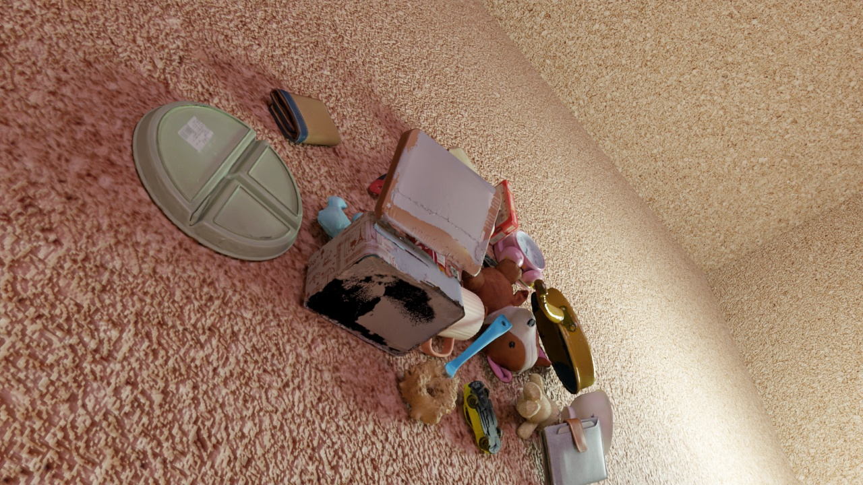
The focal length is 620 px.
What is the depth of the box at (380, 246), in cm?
78.7
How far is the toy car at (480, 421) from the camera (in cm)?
88.6
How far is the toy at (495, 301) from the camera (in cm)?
102.9
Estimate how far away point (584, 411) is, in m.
1.052
